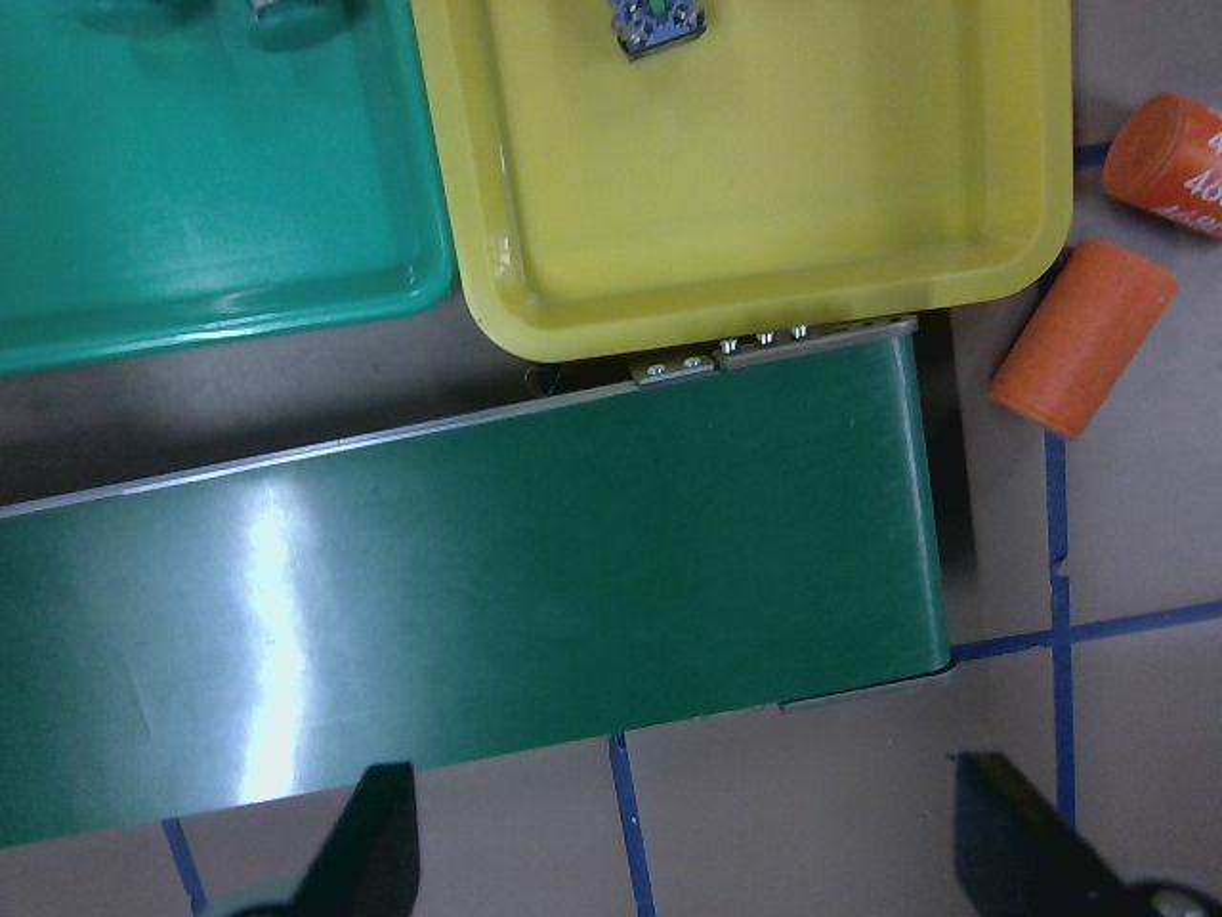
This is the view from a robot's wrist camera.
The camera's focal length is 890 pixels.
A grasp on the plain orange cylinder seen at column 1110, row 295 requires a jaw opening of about 4.5 centimetres.
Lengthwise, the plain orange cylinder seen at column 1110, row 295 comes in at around 8.2 centimetres.
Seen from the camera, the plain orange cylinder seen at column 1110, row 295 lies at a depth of 39.4 centimetres.
